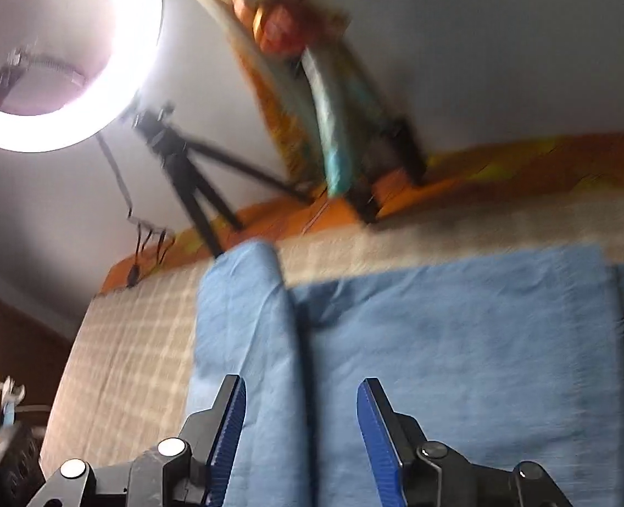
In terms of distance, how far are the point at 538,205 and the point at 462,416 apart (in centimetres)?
18.6

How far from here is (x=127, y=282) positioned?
611 millimetres

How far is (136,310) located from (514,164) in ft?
1.876

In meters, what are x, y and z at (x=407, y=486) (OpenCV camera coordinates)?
(0.022, 0.051, 0.060)

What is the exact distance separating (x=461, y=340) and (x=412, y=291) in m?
0.058

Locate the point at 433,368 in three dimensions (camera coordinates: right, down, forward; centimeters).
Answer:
(8.1, 7.4, 20.5)

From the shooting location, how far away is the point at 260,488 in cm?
18.6

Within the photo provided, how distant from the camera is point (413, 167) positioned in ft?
1.005

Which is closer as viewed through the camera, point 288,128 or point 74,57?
point 74,57

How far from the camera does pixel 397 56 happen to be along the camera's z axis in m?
0.232

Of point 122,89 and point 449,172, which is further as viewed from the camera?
point 449,172

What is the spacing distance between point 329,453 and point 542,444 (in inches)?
5.52

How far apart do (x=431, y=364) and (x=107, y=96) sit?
0.316 meters

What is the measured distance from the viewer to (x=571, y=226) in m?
0.214

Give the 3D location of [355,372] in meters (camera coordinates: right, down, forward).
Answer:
(0.032, 0.087, 0.239)

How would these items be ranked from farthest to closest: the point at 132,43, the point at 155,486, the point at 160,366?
the point at 160,366 → the point at 132,43 → the point at 155,486

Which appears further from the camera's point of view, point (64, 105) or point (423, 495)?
point (64, 105)

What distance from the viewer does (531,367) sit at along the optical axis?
0.541 ft

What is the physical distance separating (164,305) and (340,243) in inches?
11.30

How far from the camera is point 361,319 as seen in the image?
0.264 m

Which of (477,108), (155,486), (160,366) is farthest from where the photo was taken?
(160,366)

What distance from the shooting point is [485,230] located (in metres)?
0.259

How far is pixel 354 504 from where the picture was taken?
0.168 metres
